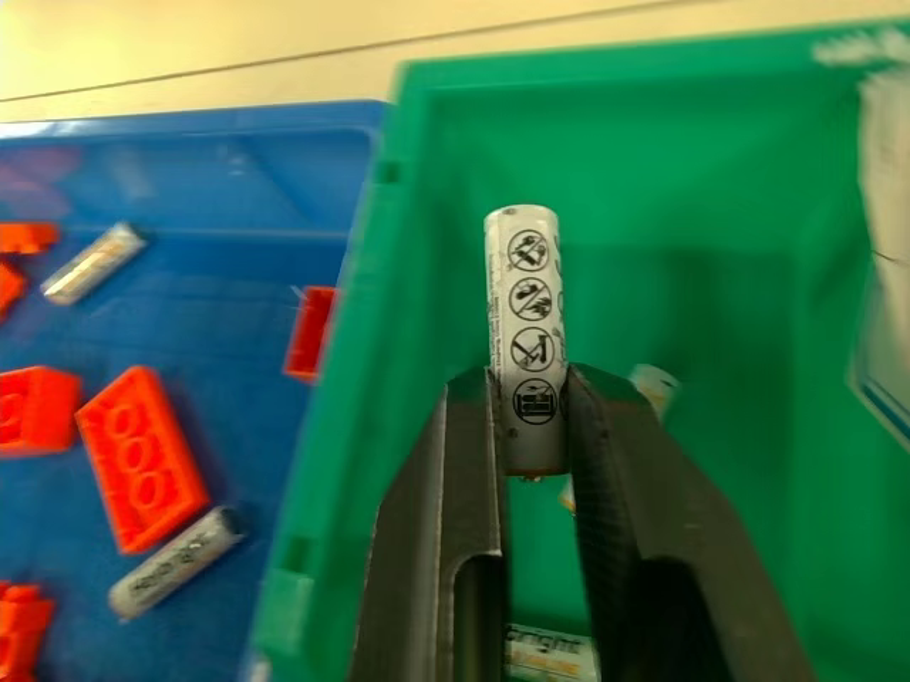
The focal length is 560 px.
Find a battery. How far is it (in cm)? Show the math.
Pixel: (521, 328)
Endpoints: (519, 205), (534, 476)
Size in the image = √((534 - 519)² + (476 - 205)²) = 271 px
Real size ≈ 4.7 cm
Distance = focal length · real size / size in the image = 560 · 4.7 / 271 = 9.7 cm
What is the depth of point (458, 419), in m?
0.075
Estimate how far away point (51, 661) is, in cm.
20.5
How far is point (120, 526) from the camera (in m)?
0.202
